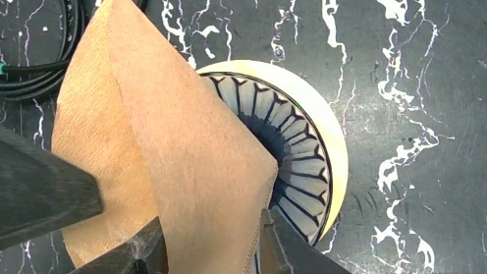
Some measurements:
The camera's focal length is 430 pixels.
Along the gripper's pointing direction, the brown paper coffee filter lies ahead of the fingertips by 9 mm.
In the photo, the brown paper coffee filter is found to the left of the gripper.
